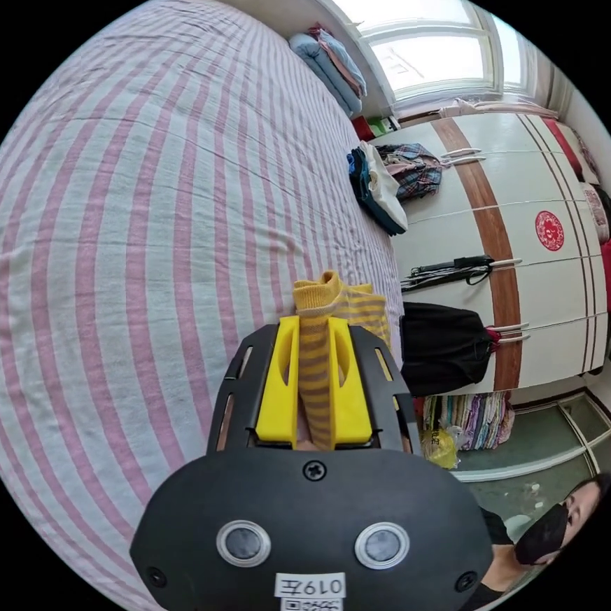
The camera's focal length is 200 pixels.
the spot at (418,220) camera range: 57.7 in.
measured depth of the spot at (159,241): 5.2 in.
the spot at (191,217) / the spot at (150,299) distance: 3.3 in.
distance from camera to the spot at (150,299): 4.8 in.
deeper of the spot at (191,217) and the spot at (293,250): The spot at (293,250).
distance from the spot at (418,220) to the spot at (462,386): 56.9 in.
